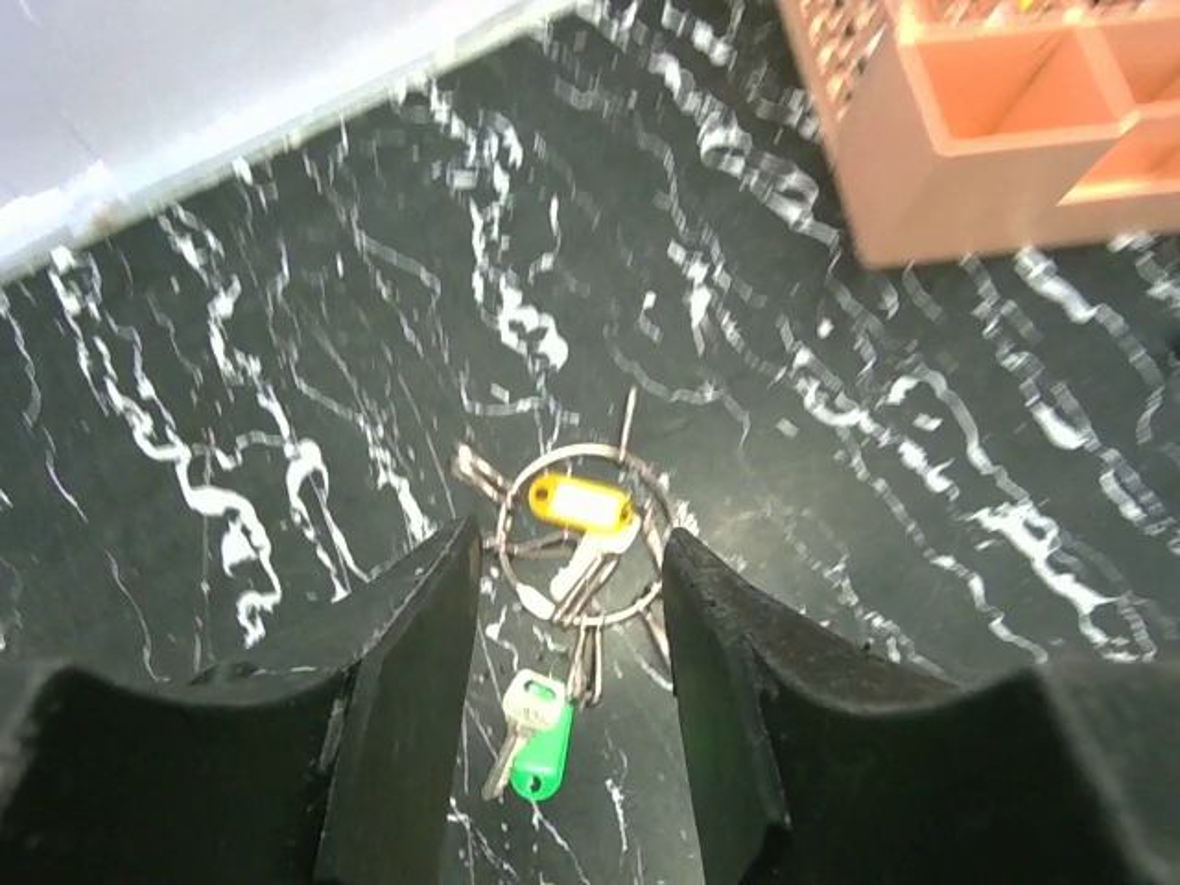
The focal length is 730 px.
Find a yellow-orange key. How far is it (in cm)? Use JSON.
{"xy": [572, 502], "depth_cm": 33.3}
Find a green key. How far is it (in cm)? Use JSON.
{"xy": [539, 766], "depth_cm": 29.8}
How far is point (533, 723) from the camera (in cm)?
30.3
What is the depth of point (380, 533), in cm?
33.3
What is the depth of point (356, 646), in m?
0.082
